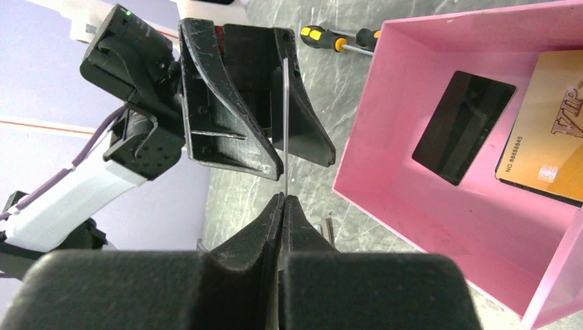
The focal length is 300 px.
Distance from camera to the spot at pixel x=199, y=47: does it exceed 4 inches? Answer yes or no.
Yes
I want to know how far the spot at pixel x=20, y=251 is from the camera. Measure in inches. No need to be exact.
14 inches
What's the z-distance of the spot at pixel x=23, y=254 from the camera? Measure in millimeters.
355 millimeters
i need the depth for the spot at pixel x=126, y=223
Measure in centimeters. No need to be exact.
84 centimeters
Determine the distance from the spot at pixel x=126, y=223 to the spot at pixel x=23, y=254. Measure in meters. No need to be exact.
0.51 meters
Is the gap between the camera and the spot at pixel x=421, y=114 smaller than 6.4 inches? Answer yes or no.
No
